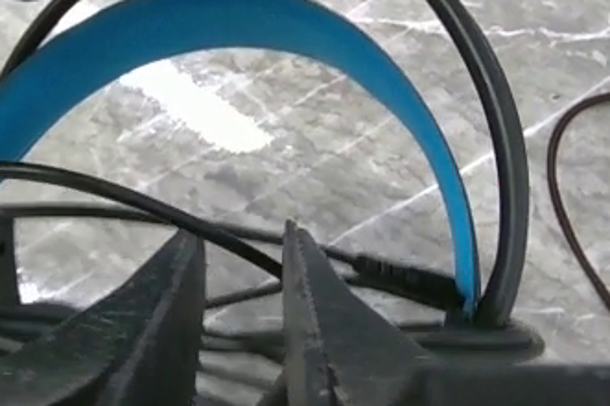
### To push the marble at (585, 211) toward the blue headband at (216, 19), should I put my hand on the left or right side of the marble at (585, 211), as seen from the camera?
right

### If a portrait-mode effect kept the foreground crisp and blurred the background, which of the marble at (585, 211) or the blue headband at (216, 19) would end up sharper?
the blue headband

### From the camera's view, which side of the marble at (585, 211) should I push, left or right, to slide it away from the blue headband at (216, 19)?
left

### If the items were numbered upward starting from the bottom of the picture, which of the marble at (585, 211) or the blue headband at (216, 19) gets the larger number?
the blue headband

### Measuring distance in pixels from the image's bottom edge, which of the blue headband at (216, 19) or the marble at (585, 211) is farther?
the blue headband

